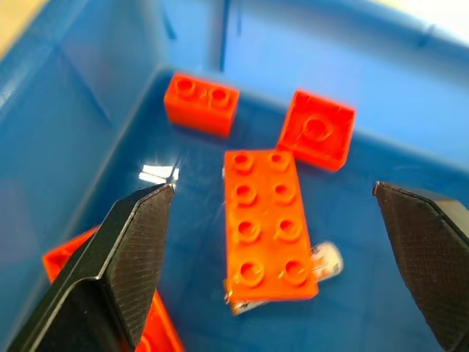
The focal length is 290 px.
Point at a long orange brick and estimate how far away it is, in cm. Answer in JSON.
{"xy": [267, 228], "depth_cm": 11.9}
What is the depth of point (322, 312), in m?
0.129
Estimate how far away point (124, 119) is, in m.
0.155
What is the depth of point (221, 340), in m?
0.121
